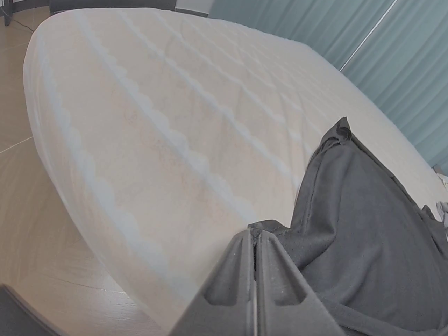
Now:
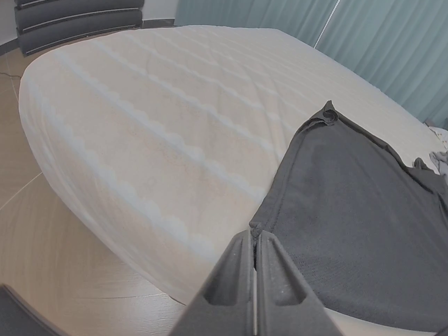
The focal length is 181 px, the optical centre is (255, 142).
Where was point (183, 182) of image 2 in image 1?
[175, 197]
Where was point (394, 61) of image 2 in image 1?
[416, 101]
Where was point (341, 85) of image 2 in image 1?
[363, 114]
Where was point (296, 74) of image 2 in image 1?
[321, 94]
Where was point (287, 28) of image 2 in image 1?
[316, 46]
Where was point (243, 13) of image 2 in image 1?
[276, 22]
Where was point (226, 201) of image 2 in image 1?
[225, 233]
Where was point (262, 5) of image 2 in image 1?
[296, 18]
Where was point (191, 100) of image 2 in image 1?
[208, 96]
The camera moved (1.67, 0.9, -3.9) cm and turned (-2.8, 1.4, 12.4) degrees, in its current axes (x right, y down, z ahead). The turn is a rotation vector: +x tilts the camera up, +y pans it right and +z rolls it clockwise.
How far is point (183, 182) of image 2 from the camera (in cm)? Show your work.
Same point in image 1: (175, 197)
Lens distortion: too large to triangulate
Depth ≈ 16.7 cm
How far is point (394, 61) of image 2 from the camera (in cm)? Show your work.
Same point in image 1: (416, 101)
Lens distortion: too large to triangulate
Depth ≈ 125.8 cm
